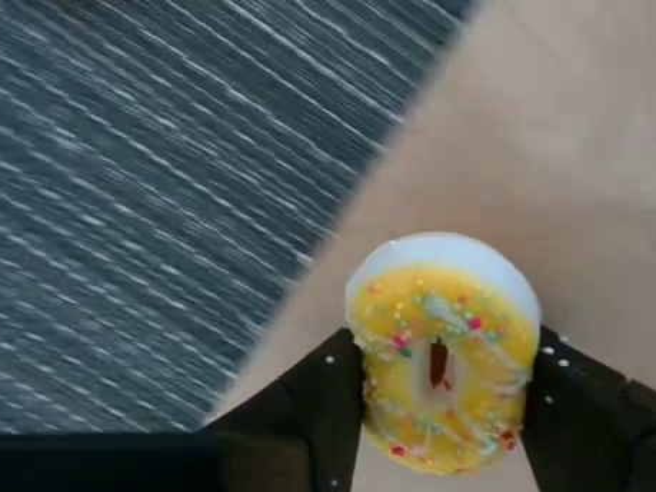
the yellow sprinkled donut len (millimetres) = 47
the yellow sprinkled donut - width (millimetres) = 32
